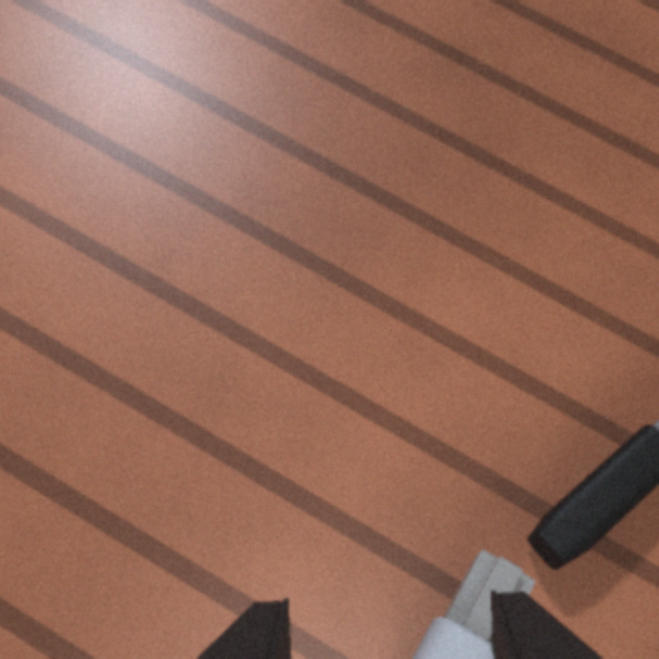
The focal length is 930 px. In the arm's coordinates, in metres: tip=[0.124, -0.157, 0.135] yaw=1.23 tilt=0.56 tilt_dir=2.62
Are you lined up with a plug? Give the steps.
Plug: pixel (617, 486)
Spot straight below the gripper: (364, 653)
Offset right in the picture: about 0.049 m
Offset up in the picture: about 0.029 m
Picture right, in the arm's axes = (cos(yaw), sin(yaw)) = (cos(1.23), sin(1.23)) = (0.334, 0.942)
Picture up, in the arm's axes = (-sin(yaw), cos(yaw)) = (-0.942, 0.334)
Move = offset right * picture right + offset up * picture up = 0.049 * (0.334, 0.942) + 0.029 * (-0.942, 0.334) = (-0.011, 0.056) m
New position = tip + move = (0.124, -0.157) + (-0.011, 0.056) = (0.113, -0.101) m
Distance to move = sqrt((-0.011)^2 + 0.056^2) = 0.057 m
Lined up (within 0.02 m)? 0.057 >= 0.02, so no
